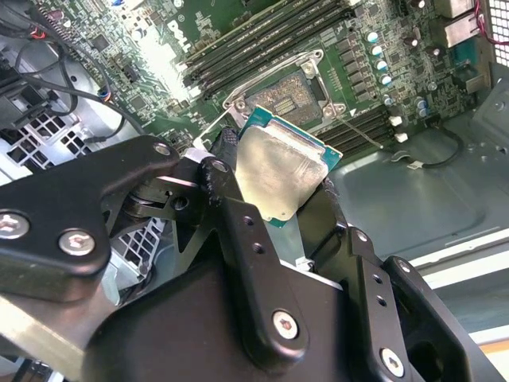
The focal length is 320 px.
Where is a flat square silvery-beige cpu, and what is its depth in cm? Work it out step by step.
Pixel: (278, 170)
Endpoints: (237, 148), (313, 192)
Apparent span = √((313 - 237)² + (192 - 148)²) = 88 px
Real span ≈ 3.9 cm
Distance from the camera = focal length · real span / apparent span = 320 · 3.9 / 88 = 14.2 cm
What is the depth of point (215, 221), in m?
0.09
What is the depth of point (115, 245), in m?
0.32
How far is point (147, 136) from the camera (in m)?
0.10
